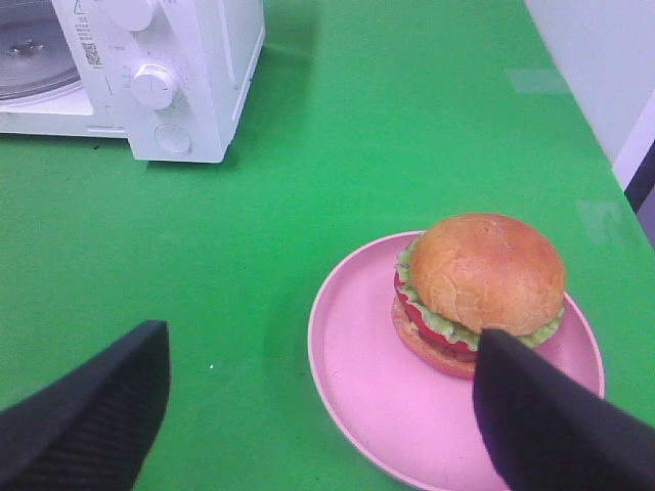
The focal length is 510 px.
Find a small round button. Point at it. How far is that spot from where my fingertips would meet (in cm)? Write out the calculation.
Where the fingertips would meet: at (328, 360), depth: about 12.0 cm
Small round button: at (133, 14), depth: about 39.6 cm
Ahead = object depth - fingertip depth = 39.6 - 12.0 = 27.6 cm
Right of the fingertips: about -14.9 cm
Down from the fingertips: about -19.4 cm
Total distance = sqrt(ahead^2 + right^2 + down^2) = sqrt(27.6^2 + (-14.9)^2 + (-19.4)^2) = 36.9 cm
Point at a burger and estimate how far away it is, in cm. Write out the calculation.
Pixel: (481, 271)
Edges: (395, 327), (556, 251)
Apparent span = sqrt((556 - 395)^2 + (327 - 251)^2) = 178 px
Physical span: about 13.3 cm
Distance from the camera = focal length * physical span / apparent span = 510 * 13.3 / 178 = 38.1 cm
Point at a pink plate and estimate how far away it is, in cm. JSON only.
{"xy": [405, 414], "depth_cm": 37.7}
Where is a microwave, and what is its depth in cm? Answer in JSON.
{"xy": [154, 74], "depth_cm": 43.6}
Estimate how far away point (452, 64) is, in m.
0.683
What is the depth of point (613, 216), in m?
0.509
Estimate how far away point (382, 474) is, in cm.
35.3
